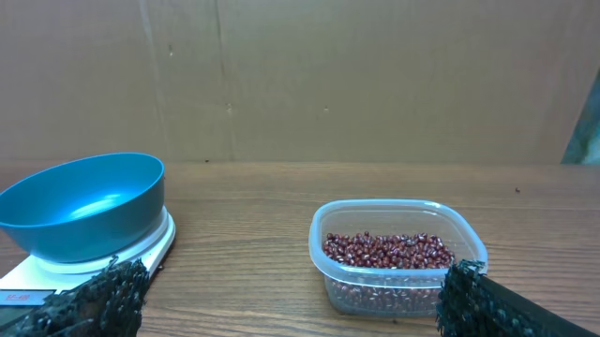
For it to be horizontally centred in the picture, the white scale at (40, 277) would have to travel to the right.
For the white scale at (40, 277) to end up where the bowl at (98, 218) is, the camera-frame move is 8 cm right, 7 cm up and 3 cm back.
